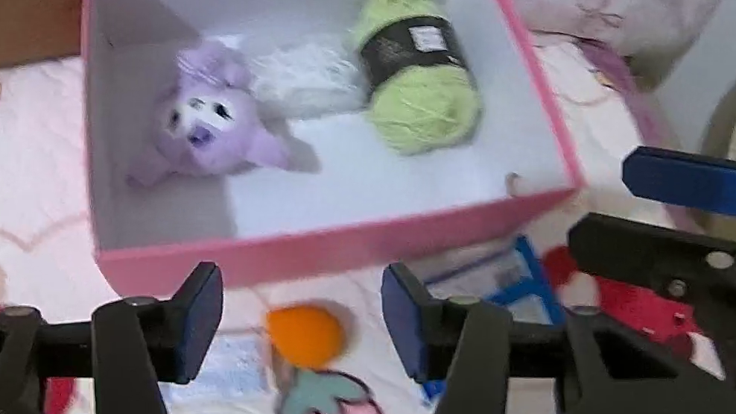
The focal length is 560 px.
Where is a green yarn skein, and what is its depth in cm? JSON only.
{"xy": [430, 107], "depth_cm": 36.6}
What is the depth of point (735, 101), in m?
0.702
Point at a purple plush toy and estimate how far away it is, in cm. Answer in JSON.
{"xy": [210, 131], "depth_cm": 35.2}
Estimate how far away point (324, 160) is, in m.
0.402
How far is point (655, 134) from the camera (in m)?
0.458
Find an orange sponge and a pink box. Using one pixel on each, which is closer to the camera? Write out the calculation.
Orange sponge: at (305, 333), depth ≈ 31.5 cm
Pink box: at (359, 225), depth ≈ 26.8 cm
Depths: 26.8 < 31.5
Answer: pink box
